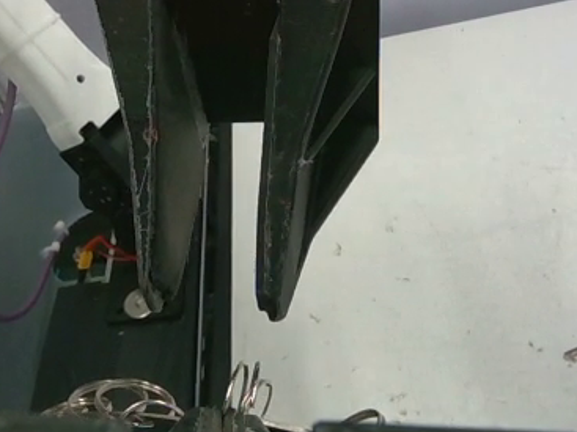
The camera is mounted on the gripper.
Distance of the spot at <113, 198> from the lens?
19.1in.

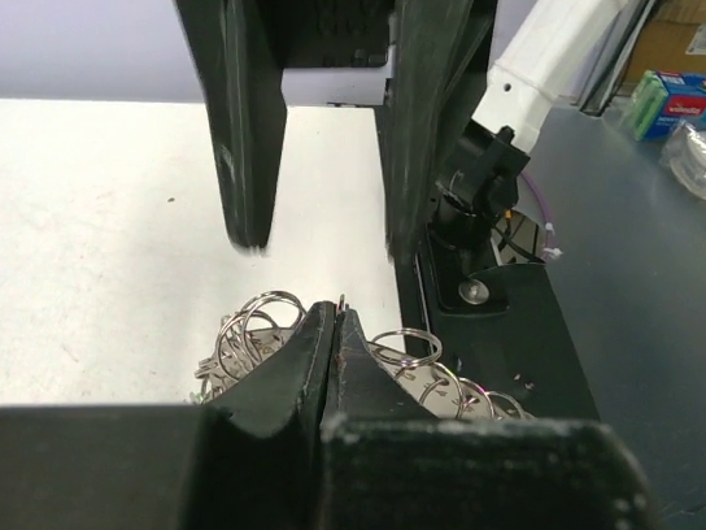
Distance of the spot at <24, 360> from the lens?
17.1in.

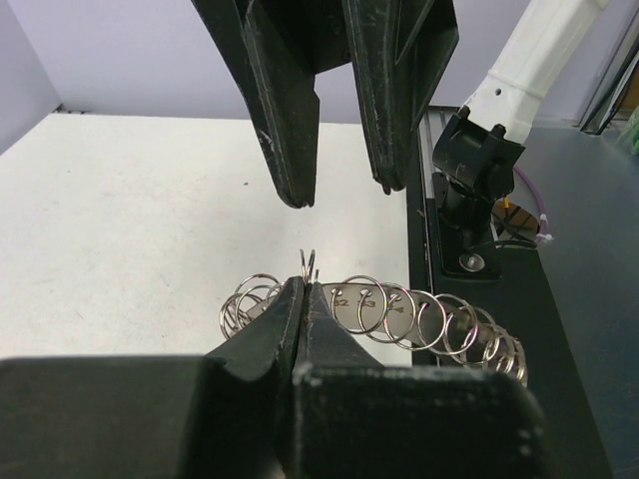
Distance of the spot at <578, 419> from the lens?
13.9in.

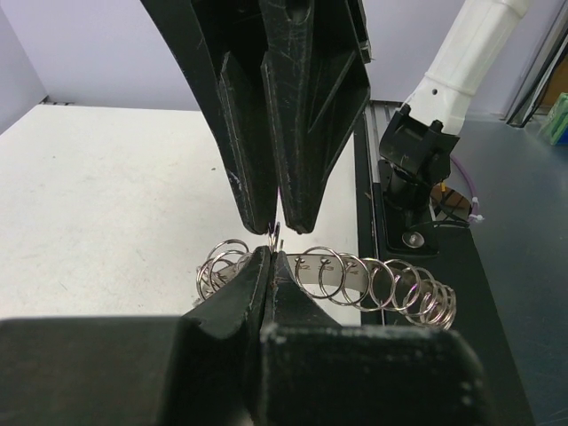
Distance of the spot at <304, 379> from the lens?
1.2in.

